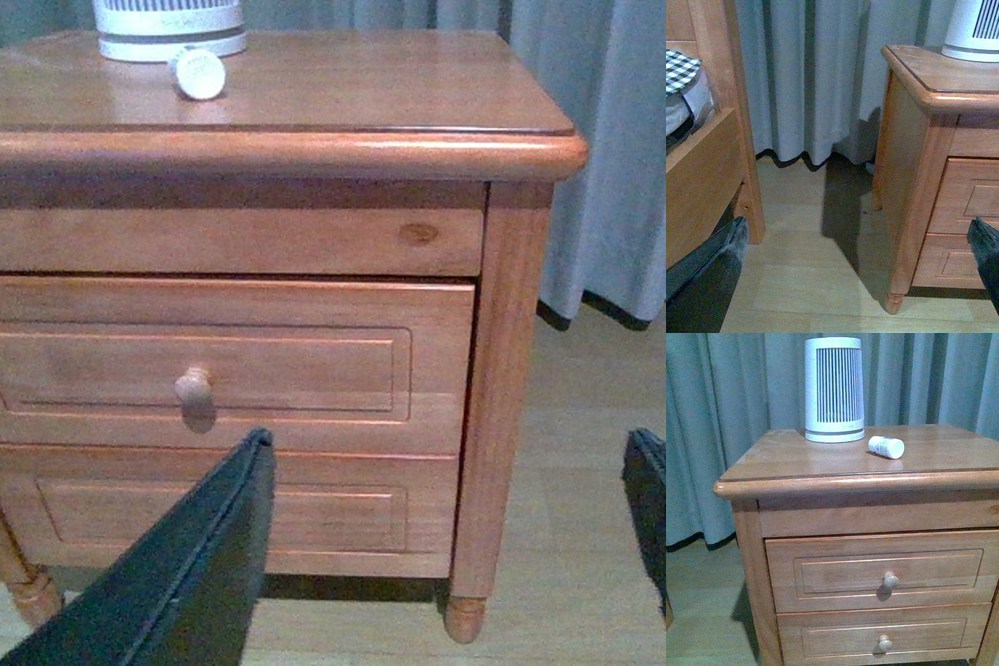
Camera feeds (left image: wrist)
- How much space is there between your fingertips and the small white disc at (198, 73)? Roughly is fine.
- 42 cm
